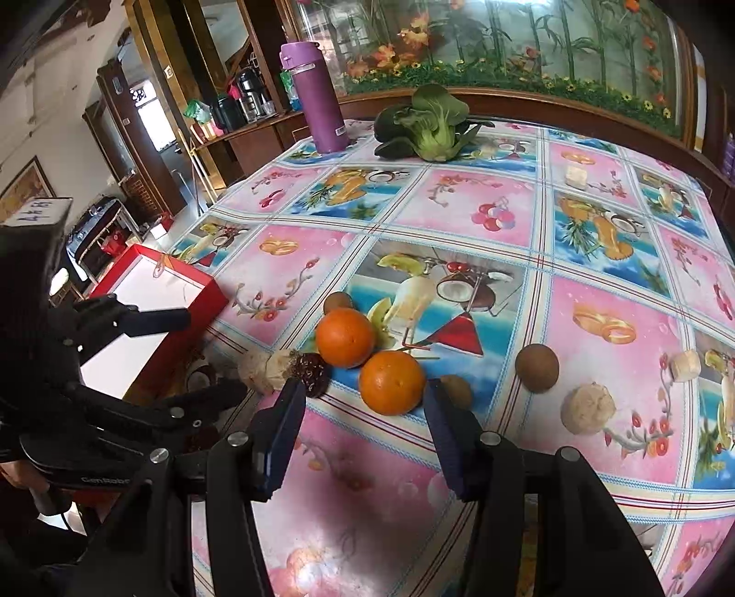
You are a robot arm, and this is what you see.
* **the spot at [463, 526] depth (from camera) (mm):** 96
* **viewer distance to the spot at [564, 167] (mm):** 267
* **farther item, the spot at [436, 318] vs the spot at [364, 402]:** spot at [436, 318]
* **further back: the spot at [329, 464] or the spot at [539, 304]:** spot at [539, 304]
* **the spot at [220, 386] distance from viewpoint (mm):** 134
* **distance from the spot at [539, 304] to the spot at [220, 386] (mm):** 199
